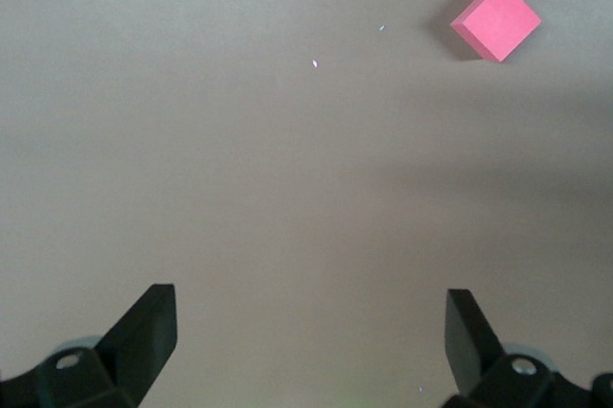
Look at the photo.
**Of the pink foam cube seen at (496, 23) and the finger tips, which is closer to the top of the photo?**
the pink foam cube seen at (496, 23)

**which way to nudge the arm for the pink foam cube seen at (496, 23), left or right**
right

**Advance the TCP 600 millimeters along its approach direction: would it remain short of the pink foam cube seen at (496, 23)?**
nope

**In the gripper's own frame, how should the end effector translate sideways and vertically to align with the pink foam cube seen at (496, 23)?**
right 175 millimeters / up 155 millimeters

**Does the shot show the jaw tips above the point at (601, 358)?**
yep

